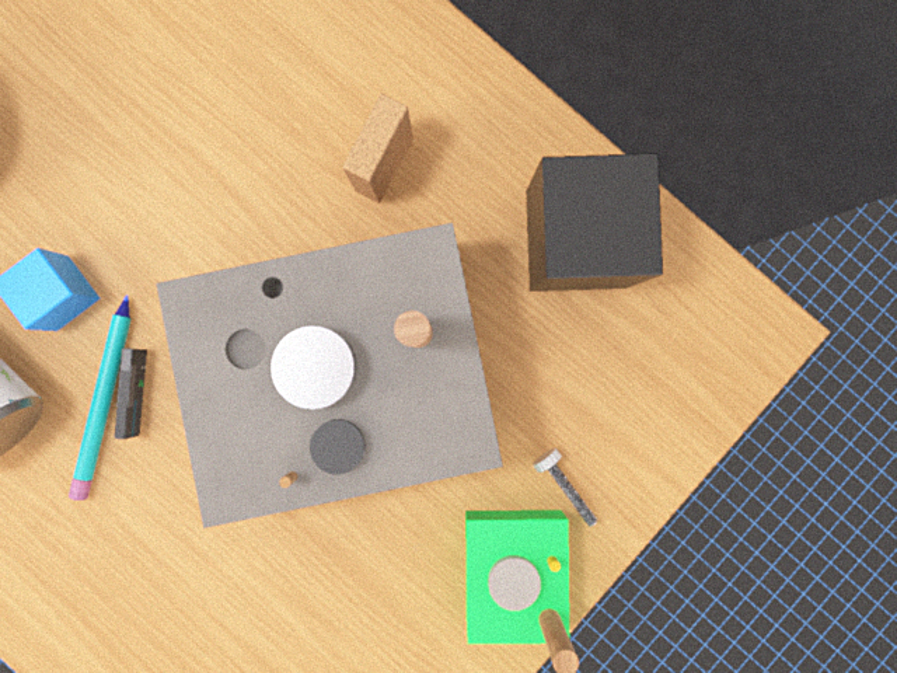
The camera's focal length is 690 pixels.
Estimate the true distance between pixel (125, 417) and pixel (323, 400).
Approx. 158 mm.
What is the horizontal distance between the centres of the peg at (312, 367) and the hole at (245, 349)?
Approx. 43 mm.
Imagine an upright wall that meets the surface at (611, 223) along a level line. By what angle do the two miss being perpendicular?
Approx. 0 deg.
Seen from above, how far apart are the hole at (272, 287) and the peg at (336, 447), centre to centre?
Approx. 97 mm.
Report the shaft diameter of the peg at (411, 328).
Approx. 17 mm.
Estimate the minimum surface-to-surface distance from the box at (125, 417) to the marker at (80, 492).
Approx. 7 mm.
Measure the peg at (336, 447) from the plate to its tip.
Approx. 7 mm.
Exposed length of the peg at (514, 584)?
Approx. 7 mm.
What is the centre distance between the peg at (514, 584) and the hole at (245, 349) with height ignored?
Approx. 213 mm.
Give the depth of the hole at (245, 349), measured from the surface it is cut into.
Approx. 6 mm.
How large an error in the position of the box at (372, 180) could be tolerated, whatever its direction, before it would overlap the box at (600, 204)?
Approx. 84 mm.
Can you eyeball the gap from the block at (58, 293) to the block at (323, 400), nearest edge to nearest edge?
Approx. 69 mm.
